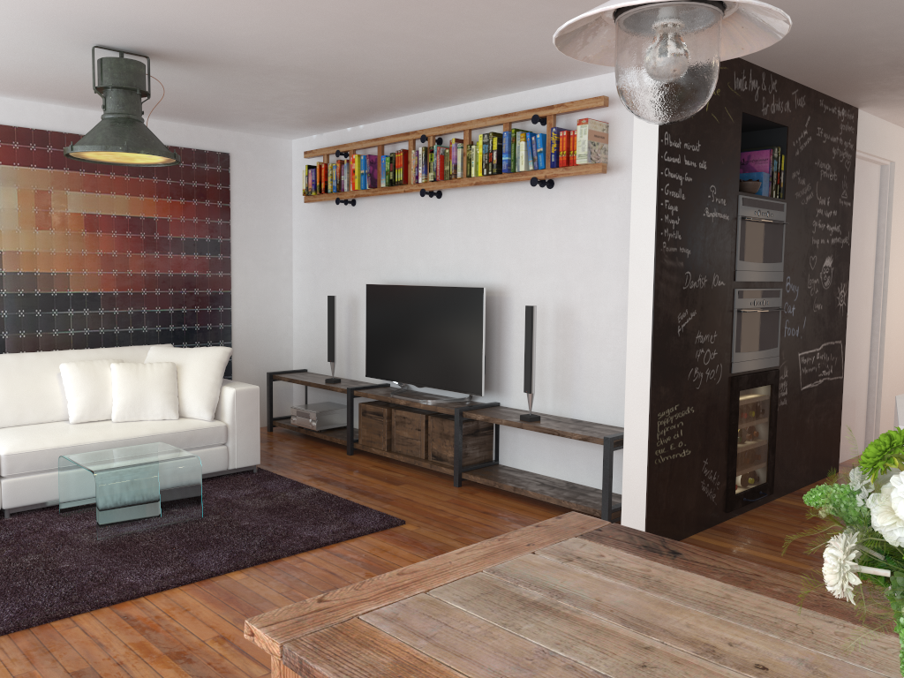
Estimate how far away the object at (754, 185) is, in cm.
451.5
